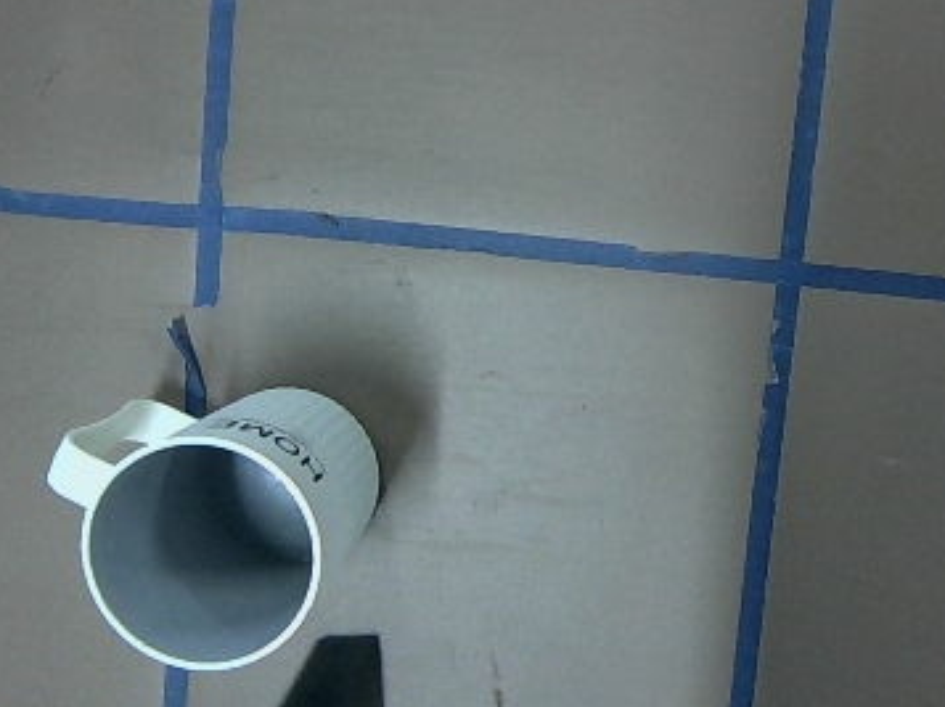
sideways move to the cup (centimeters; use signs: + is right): -20
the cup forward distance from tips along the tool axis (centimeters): 34
